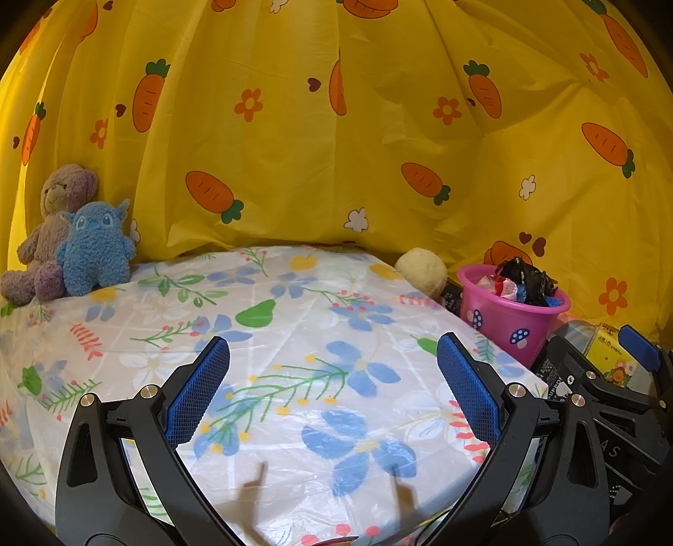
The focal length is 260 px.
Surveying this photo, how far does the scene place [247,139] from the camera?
0.504 metres

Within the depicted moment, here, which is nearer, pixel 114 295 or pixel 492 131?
pixel 114 295

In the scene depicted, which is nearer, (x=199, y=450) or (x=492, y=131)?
(x=199, y=450)

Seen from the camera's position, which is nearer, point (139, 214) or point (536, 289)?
point (536, 289)

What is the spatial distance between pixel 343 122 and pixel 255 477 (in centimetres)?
57.8

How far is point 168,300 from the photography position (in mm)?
387

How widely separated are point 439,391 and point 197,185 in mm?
614

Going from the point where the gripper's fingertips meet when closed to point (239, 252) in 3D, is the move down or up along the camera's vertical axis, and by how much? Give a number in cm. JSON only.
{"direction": "up", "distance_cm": 7.1}

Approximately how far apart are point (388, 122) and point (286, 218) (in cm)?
37.2

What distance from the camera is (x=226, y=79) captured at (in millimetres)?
436

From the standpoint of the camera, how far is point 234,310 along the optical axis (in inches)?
15.32

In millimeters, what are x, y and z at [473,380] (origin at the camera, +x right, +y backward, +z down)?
(50, -74, 40)

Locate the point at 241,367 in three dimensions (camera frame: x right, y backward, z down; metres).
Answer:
(-0.108, -0.272, 0.117)

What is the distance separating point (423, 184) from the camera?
0.666 metres

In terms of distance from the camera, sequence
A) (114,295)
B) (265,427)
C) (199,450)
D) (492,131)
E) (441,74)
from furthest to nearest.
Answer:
1. (492,131)
2. (441,74)
3. (114,295)
4. (265,427)
5. (199,450)

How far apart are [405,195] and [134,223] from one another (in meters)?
0.692

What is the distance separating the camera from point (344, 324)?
38.0 centimetres

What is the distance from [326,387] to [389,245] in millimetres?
478

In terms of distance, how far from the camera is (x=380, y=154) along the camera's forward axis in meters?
0.613

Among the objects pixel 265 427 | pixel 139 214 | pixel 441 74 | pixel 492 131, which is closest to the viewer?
pixel 265 427

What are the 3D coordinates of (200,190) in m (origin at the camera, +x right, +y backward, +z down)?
(-0.313, -0.528, -0.182)

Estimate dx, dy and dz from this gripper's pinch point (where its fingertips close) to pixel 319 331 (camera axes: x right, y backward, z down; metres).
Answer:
(-0.019, -0.227, 0.055)

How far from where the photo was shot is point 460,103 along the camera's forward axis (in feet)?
1.705

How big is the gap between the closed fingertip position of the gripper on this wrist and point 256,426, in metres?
0.153

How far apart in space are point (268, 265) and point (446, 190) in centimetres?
53.7

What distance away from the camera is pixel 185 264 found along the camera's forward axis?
1.644ft

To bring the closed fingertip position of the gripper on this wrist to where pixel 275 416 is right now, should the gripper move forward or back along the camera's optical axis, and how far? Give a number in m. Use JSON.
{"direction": "forward", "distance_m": 0.084}
